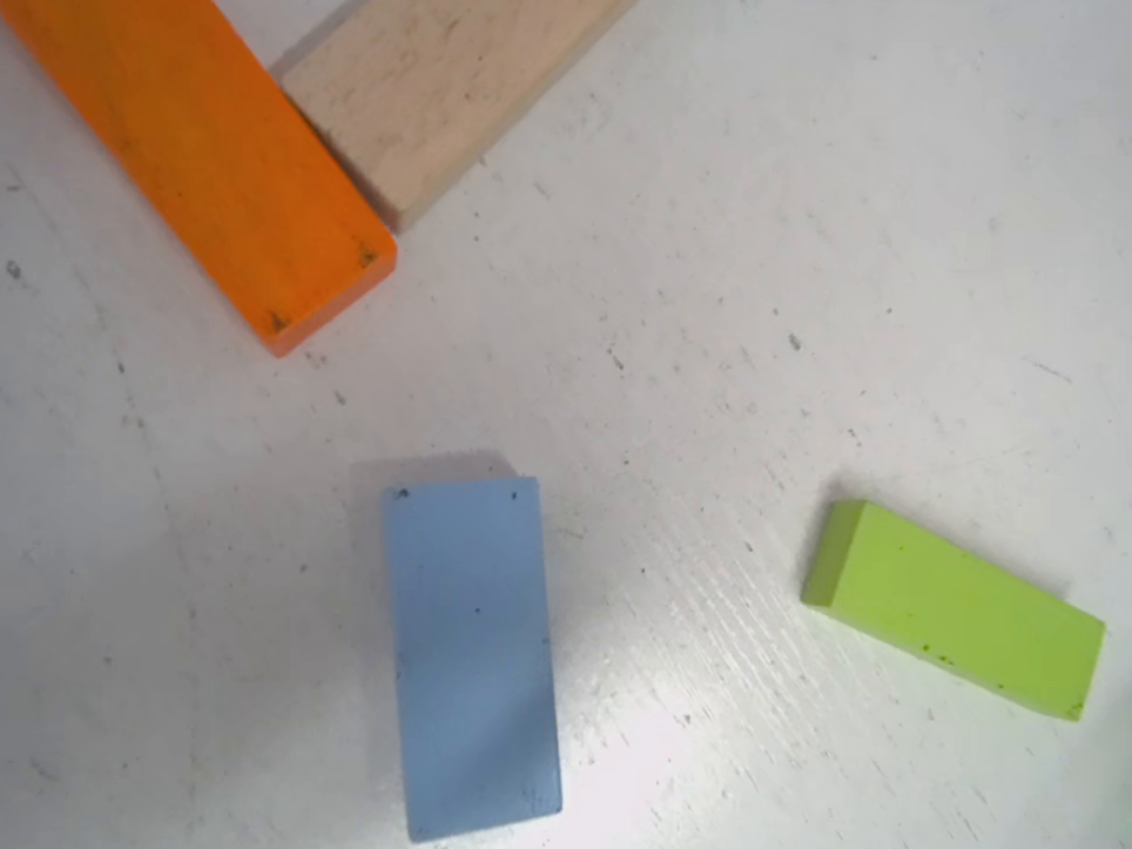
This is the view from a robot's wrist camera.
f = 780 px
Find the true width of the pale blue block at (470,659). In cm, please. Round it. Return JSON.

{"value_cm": 3}

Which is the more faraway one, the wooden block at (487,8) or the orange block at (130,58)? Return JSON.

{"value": "wooden block"}

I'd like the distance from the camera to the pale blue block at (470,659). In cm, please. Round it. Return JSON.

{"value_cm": 15}

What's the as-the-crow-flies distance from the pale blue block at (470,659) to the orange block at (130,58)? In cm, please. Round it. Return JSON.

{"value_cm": 11}

